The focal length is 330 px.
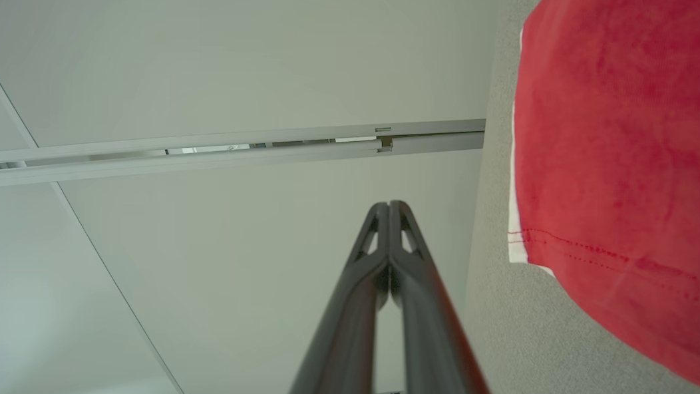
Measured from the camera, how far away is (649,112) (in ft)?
0.282

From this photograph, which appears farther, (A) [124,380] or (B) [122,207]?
(A) [124,380]

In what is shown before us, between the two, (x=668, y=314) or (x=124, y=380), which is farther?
(x=124, y=380)

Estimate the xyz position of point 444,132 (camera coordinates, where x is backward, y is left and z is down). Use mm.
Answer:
(-719, -215, -144)

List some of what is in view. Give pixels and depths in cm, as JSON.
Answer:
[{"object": "garment", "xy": [657, 166], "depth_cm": 9.0}]

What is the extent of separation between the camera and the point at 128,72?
2.051 feet

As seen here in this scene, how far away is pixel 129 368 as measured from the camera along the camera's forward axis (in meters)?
1.045

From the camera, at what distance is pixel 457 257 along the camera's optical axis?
884 millimetres

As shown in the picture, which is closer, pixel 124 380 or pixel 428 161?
pixel 428 161

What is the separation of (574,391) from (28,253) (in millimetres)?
1090

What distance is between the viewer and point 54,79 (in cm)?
62.9

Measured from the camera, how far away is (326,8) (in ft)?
1.915

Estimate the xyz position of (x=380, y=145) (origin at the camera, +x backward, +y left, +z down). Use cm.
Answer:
(-72.5, -7.1, -11.5)

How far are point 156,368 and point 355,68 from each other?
1.053 m

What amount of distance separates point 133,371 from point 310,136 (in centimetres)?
94.1

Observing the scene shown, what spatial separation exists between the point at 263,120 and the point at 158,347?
30.07 inches

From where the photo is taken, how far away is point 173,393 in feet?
3.662

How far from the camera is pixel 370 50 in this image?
619 millimetres
